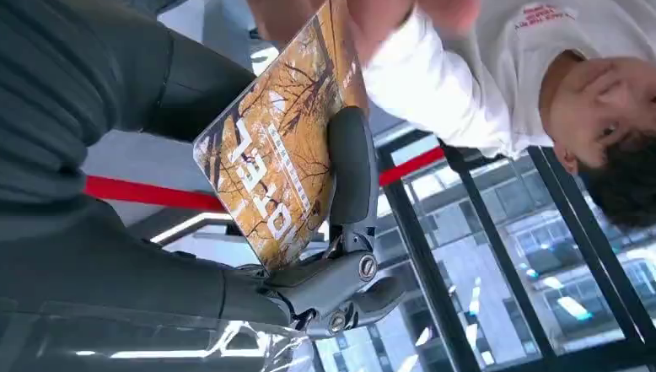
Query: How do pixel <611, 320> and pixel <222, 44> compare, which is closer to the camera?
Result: pixel <222, 44>
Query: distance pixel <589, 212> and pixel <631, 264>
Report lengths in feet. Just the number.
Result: 1.5
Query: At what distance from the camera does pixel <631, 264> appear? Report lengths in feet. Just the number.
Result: 8.7
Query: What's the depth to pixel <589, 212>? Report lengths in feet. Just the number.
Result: 9.1
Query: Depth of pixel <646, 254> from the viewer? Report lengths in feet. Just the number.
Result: 8.6
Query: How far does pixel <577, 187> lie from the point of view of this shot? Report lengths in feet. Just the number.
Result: 9.3
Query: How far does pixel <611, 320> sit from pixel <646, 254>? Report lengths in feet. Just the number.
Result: 1.8
